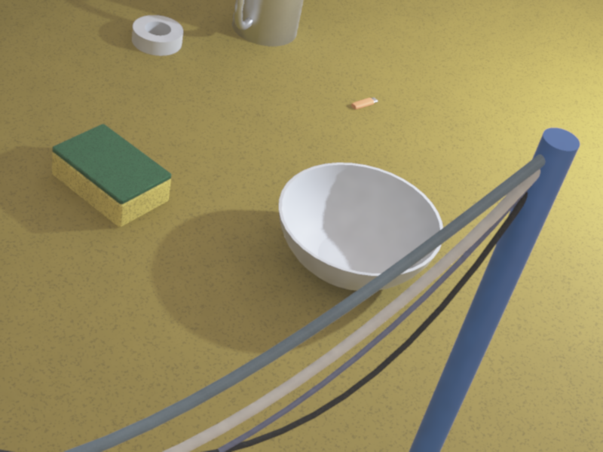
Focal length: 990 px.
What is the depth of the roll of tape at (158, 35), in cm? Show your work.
Actual size ~ 5.9 cm
Endpoints: (132, 32), (182, 38)
Size in pixels = sqrt((182 - 132)**2 + (38 - 32)**2) = 50 px
Distance from the camera = focal length * actual size / size in pixels = 990 * 5.9 / 50 = 116.8 cm
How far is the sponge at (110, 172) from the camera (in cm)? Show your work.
Actual size ~ 11.1 cm
Endpoints: (67, 139), (154, 207)
Size in pixels = sqrt((154 - 67)**2 + (207 - 139)**2) = 110 px
Distance from the camera = focal length * actual size / size in pixels = 990 * 11.1 / 110 = 99.9 cm
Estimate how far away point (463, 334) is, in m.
0.56
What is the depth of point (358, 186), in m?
1.02
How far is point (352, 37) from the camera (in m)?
1.31
